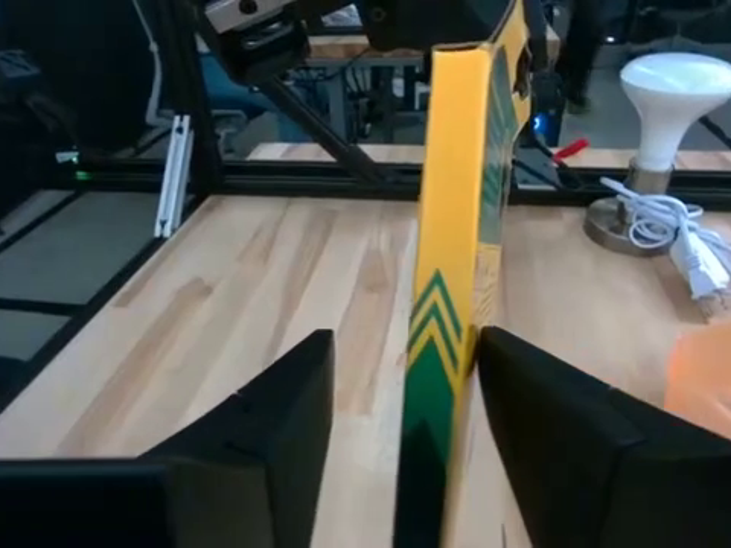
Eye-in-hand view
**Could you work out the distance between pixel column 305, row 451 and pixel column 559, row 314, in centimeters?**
Roughly 39.1 centimeters.

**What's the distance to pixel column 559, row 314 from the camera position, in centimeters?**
Roughly 42.7 centimeters.

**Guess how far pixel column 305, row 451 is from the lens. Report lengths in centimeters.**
Roughly 7.8 centimeters.

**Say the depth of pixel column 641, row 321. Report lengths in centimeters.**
Roughly 41.3 centimeters.

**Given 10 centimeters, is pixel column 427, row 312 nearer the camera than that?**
Yes.

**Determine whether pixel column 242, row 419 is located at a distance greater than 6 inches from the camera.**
No.

